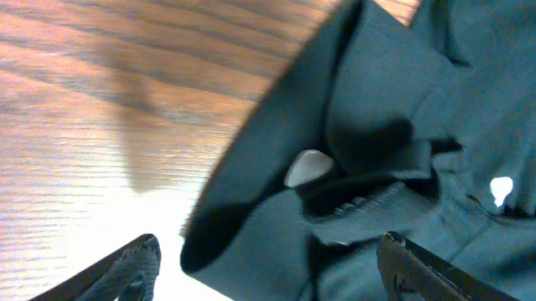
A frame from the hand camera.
Your fingertips get to the dark fabric @ (408, 99) if you move the hand 0.09 meters right, 0.02 meters up and 0.11 meters forward.
